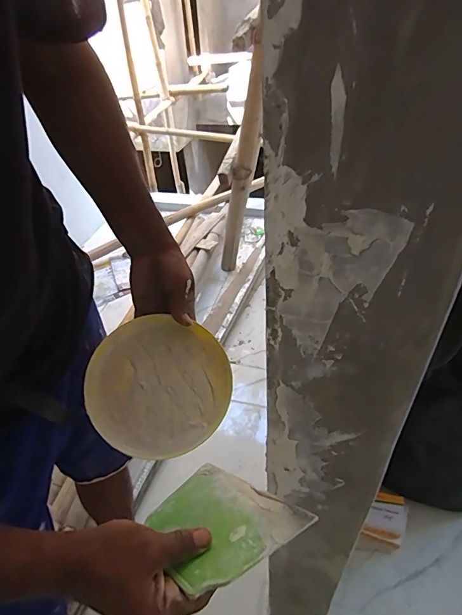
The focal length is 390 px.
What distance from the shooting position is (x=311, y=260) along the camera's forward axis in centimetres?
25.2

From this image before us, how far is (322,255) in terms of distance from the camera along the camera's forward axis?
249 mm

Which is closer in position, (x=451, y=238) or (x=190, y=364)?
(x=451, y=238)

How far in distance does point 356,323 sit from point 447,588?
3.334ft

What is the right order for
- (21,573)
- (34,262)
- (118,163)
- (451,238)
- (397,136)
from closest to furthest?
(397,136)
(451,238)
(21,573)
(34,262)
(118,163)

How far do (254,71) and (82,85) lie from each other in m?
1.12

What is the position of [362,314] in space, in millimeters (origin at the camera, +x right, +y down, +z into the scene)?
(92, 5, 273)

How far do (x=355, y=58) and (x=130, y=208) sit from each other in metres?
0.36

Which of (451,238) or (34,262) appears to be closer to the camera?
(451,238)

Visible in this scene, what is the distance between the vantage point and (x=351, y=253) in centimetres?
24.4

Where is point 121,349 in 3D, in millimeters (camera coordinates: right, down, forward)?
(-144, 55, 514)

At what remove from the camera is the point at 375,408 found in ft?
1.10

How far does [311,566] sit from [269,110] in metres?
0.68

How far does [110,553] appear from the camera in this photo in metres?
0.32

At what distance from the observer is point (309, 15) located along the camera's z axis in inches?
6.67

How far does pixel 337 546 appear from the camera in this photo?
56.3 cm

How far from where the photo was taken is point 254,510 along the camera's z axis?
39.2 cm

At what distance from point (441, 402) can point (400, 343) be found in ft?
2.52

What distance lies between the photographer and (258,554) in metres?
0.34

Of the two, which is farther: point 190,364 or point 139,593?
point 190,364

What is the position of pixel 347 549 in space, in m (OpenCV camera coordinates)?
(0.169, 0.352, 0.569)

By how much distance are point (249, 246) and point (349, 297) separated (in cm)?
179.2

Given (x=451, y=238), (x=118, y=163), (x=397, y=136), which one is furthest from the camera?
(x=118, y=163)
